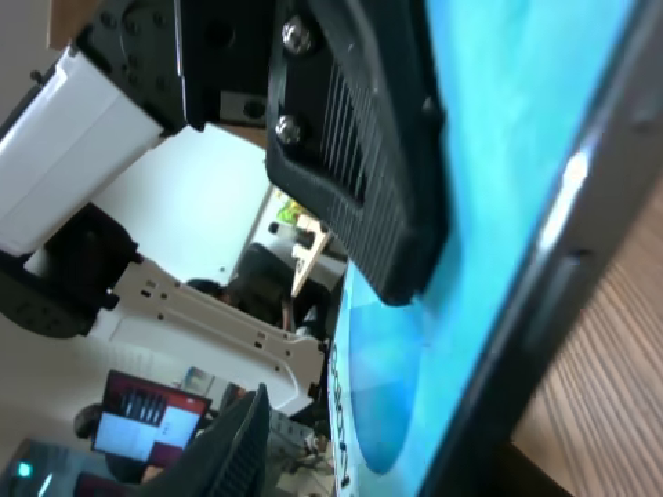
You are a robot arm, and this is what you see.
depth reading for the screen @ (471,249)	0.048 m
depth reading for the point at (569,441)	0.324 m
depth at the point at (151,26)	0.185 m
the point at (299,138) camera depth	0.104 m
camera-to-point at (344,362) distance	0.111 m
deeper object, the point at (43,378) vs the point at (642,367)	The point at (43,378)
